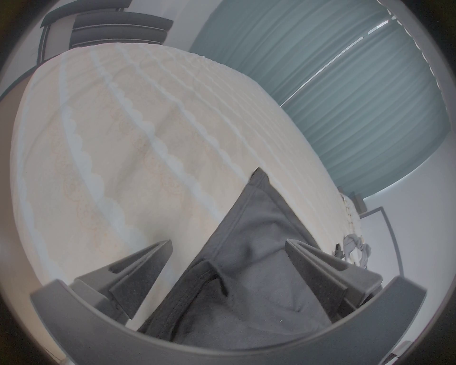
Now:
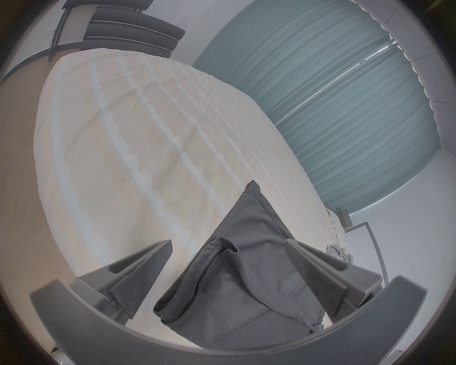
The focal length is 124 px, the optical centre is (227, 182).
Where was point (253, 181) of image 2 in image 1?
[259, 169]
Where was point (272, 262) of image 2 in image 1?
[287, 274]
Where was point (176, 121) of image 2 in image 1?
[150, 102]
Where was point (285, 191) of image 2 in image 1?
[299, 178]
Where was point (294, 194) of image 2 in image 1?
[309, 181]
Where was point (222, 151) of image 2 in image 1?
[216, 133]
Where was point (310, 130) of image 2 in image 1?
[319, 109]
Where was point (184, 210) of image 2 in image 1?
[155, 221]
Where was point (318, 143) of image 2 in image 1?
[329, 123]
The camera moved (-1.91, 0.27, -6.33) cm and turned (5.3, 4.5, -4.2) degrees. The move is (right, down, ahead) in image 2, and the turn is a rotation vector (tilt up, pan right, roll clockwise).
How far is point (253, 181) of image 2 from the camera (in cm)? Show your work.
Match in image 1: (259, 169)
Lens distortion: small
With the camera's turn undone = (259, 169) rotated by (-5.3, -4.5, 4.2) degrees = (249, 183)
Parallax in x = 249 - 253 = -4 px, too small to triangulate
Depth by eye ~ 28.5 cm
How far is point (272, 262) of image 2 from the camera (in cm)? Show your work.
Match in image 1: (287, 274)
Lens distortion: too large to triangulate
Depth by eye ~ 20.1 cm
